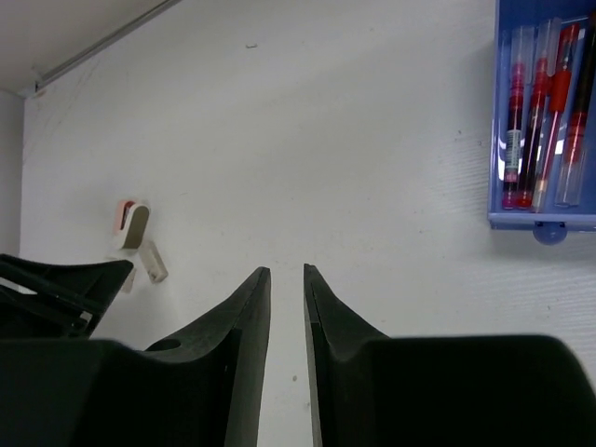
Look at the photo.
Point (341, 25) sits 0.374 meters from the camera.
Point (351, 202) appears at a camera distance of 0.349 meters.
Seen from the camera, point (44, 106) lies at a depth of 0.652 meters.
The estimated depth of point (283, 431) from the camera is 0.357 meters.
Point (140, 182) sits 0.498 meters from the camera.
